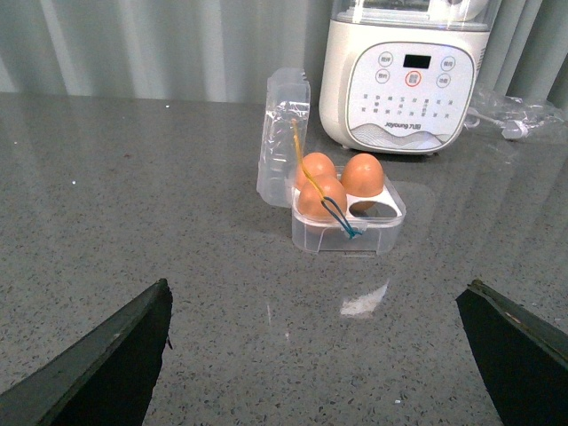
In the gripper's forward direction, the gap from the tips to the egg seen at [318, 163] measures 23 centimeters.
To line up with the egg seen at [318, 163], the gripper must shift right.
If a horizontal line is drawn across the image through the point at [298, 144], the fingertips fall below it.
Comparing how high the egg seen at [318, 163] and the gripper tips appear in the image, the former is higher.
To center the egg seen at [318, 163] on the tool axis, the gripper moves 2 centimeters to the right and 5 centimeters down.
